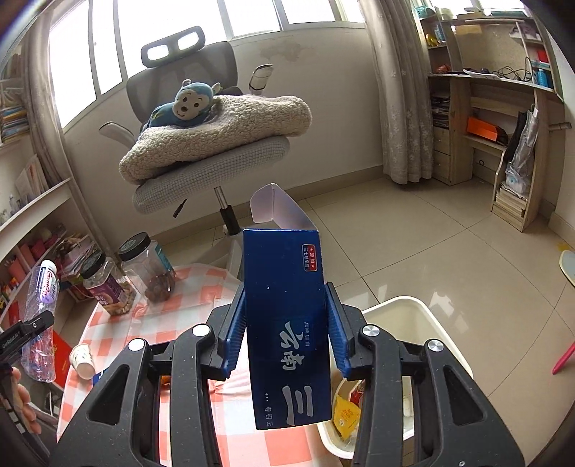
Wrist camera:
How long would a straight line from the open blue carton at <287, 323> to the spot at pixel <260, 66> be?
a. 1.306 m
b. 0.724 m
b
Find the distance between the open blue carton at <287, 323> and the camera.
a. 0.100 m
b. 0.049 m
a
The spot at pixel <134, 177>: more than 0.9 m from the lens or not?
a. Yes
b. No
b
With the spot at pixel <301, 295> as zero, what's the depth of the spot at pixel <260, 66>?
a. 0.616 m
b. 0.436 m
b
Depth check: which is nearer the camera, the white trash bin at <424, 316> or the spot at pixel <389, 133>?
a. the spot at pixel <389, 133>
b. the white trash bin at <424, 316>
b
